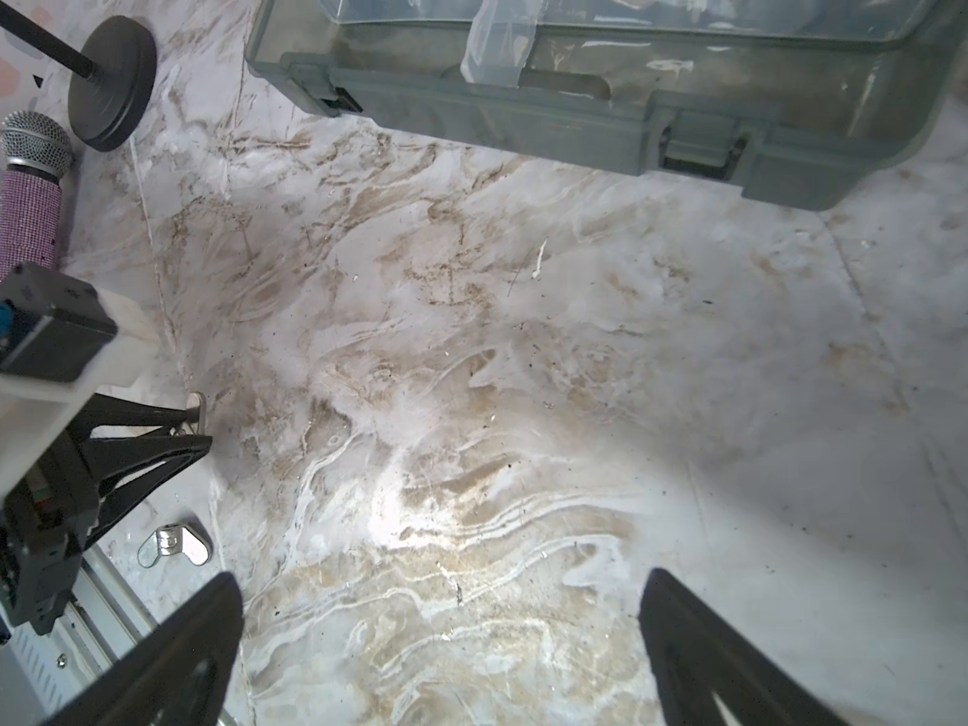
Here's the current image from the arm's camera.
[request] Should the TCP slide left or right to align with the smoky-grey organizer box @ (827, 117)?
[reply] Right.
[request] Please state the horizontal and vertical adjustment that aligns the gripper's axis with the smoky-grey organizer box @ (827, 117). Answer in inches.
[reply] 5.8 in right, 3.8 in up.
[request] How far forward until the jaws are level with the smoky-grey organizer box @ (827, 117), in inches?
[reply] 4.7 in.
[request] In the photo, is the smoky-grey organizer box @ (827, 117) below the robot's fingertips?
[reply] No.
